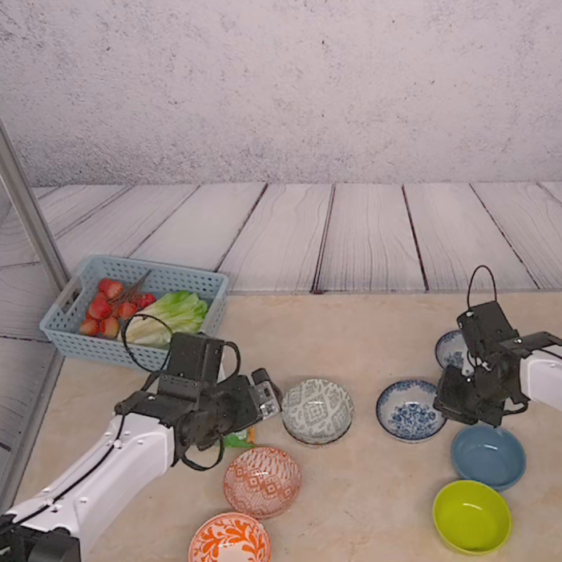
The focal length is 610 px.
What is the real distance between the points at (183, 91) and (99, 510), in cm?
69.7
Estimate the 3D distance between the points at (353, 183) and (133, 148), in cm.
38.3
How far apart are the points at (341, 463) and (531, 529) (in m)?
0.305
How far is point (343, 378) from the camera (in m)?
1.112
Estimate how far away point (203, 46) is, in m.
0.904
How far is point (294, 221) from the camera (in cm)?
114.4
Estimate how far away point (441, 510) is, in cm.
90.9
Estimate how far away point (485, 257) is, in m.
1.213
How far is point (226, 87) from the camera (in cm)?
95.2
